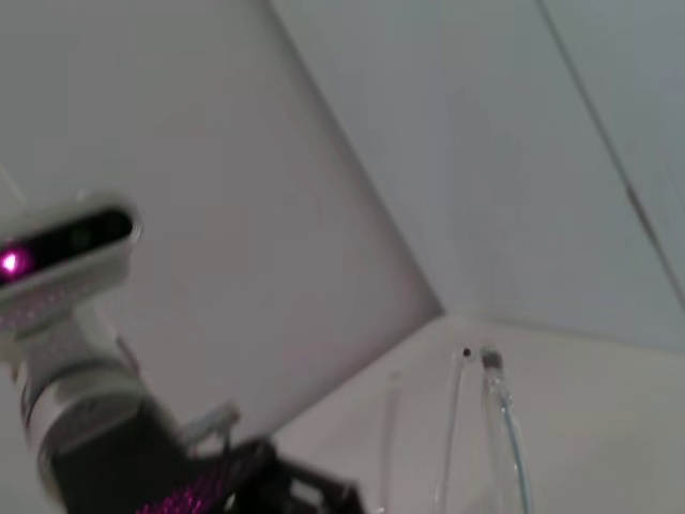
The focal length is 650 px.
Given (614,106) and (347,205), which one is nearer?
(614,106)

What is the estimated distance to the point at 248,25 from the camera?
777 millimetres

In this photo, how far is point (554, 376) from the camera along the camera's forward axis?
2.114 ft

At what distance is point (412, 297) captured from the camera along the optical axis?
0.878 meters

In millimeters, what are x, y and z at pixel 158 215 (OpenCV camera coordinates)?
(-217, -49, 740)

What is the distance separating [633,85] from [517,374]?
33.2 centimetres

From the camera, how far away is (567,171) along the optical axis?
549 millimetres

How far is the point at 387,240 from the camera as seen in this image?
2.818ft

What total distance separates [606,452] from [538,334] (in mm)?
240

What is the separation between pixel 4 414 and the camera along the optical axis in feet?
2.245

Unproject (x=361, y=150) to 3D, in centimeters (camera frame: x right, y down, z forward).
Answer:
(1.5, -13.7, 82.0)

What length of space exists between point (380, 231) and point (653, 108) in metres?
0.441

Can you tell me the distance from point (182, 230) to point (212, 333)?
0.126 meters

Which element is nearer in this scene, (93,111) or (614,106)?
(614,106)

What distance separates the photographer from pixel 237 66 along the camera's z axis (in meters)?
0.773

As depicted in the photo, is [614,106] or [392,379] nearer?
[614,106]

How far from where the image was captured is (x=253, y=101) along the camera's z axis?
30.72 inches

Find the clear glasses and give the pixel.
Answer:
(498, 425)
